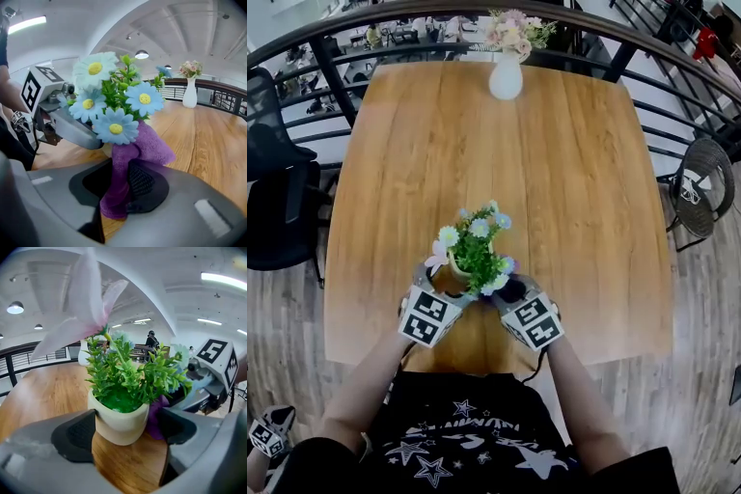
**Question:** How far off is the purple cloth at (151, 147) from whoever took this picture? Roughly is fine. Reply in plain English.
**Answer:** The distance from the camera to the purple cloth at (151, 147) comes out to 96 millimeters.

**Question:** please estimate depth for the spot at (146, 64)
Roughly is fine. Reply in plain English.
**Answer:** The camera sees the spot at (146, 64) at a depth of 4555 millimeters.

**Question:** For this image, determine the depth of the spot at (62, 161). Roughly is fine. Reply in plain English.
**Answer:** Measured from the camera, the spot at (62, 161) is 145 millimeters away.

**Question:** Distance of the spot at (142, 72) relative to the purple cloth at (151, 147)? Roughly is fine. Reply in plain English.
**Answer:** The spot at (142, 72) lies at a distance from the purple cloth at (151, 147) of about 6815 millimeters.

**Question:** Pick the farther one: the spot at (70, 131) or the spot at (142, 72). Reply in plain English.
**Answer:** Measured from the camera, the farther of the spot at (70, 131) and the spot at (142, 72) is the spot at (142, 72).

